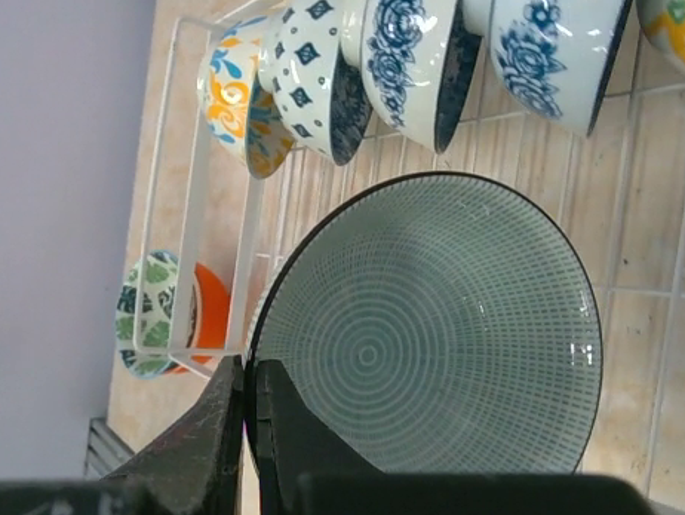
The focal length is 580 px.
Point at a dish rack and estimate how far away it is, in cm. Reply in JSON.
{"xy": [672, 316], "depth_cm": 26.7}
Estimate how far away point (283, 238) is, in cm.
53.2
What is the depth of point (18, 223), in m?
0.836
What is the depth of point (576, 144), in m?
0.311
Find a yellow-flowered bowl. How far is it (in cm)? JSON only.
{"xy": [239, 110], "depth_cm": 35.8}
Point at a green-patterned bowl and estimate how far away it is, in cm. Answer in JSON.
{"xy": [430, 324], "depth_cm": 18.2}
